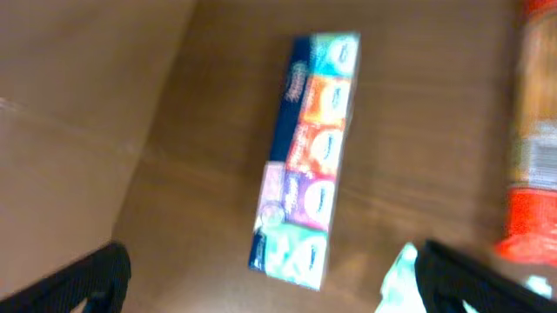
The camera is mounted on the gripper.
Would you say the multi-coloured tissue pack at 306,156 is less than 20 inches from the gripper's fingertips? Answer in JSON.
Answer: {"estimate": true}
